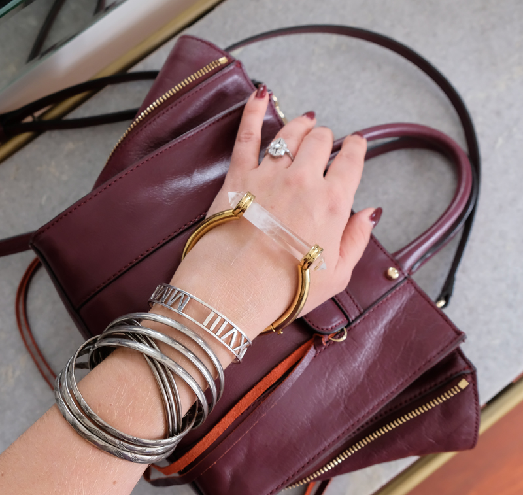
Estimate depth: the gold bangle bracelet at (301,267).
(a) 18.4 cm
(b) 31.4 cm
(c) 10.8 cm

b

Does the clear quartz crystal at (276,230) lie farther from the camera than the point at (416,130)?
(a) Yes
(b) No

b

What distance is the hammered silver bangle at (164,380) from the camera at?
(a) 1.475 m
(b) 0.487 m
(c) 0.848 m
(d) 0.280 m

d

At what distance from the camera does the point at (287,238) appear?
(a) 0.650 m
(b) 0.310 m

b

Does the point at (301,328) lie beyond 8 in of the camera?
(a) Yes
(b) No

a

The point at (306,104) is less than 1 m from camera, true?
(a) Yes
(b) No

a

